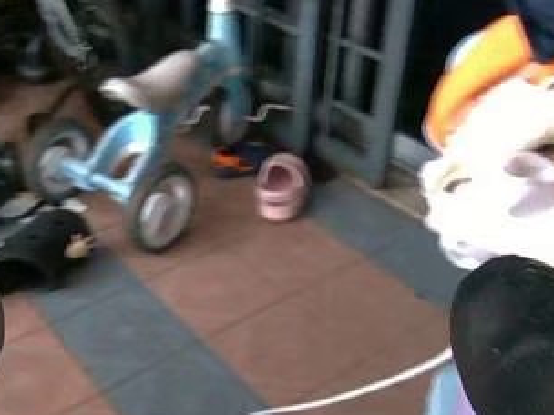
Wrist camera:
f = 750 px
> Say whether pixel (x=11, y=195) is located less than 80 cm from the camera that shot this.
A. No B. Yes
A
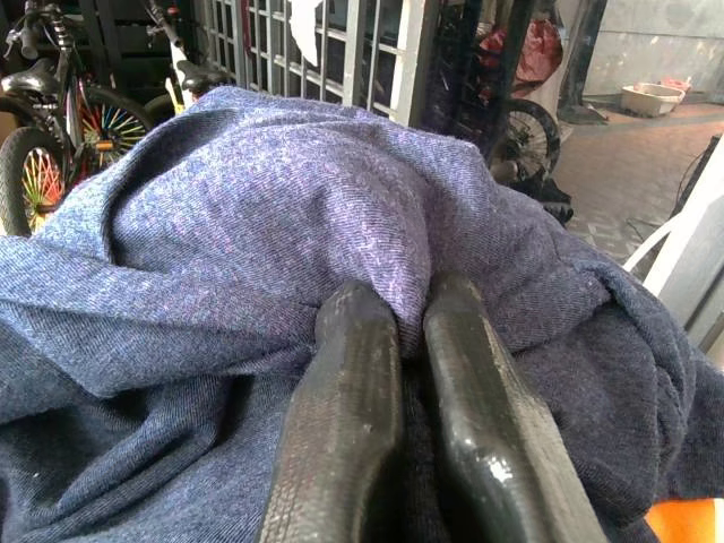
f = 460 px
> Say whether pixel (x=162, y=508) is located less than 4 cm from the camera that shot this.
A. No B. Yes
A
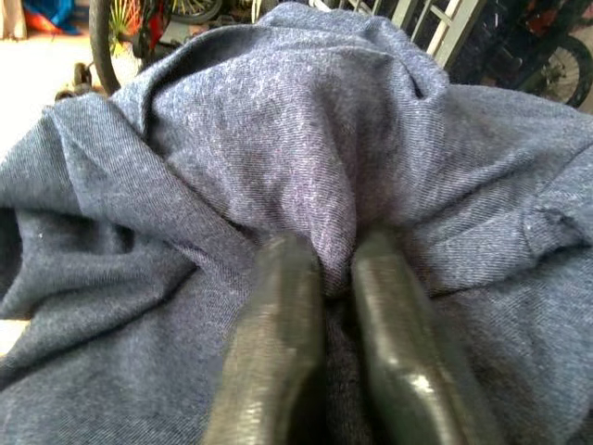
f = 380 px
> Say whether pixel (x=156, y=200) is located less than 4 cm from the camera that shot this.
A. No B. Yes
A
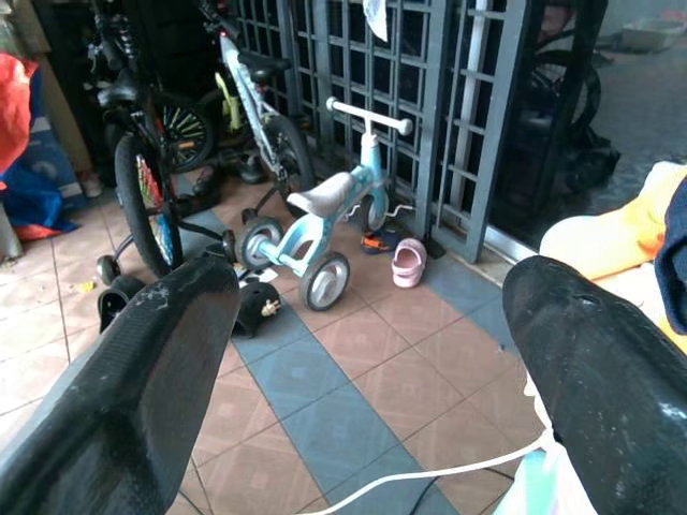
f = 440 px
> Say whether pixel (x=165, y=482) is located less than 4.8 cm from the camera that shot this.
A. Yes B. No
B
